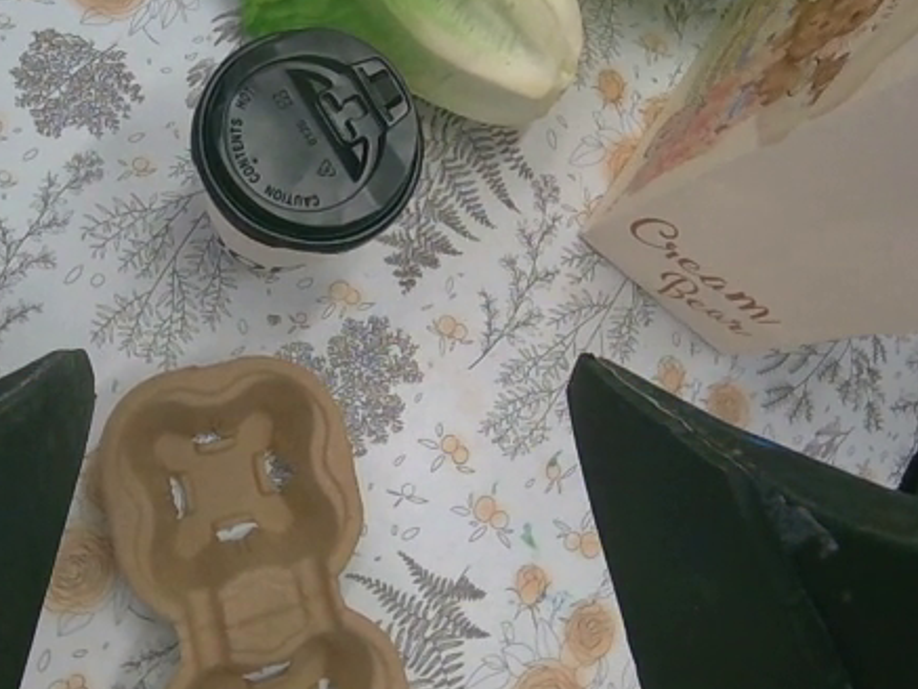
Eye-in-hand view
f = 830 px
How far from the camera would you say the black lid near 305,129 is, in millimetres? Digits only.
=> 309
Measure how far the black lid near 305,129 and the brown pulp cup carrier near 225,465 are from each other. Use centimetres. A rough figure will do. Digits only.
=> 17
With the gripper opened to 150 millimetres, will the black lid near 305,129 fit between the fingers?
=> Yes.
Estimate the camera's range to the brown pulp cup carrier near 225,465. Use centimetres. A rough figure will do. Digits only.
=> 39
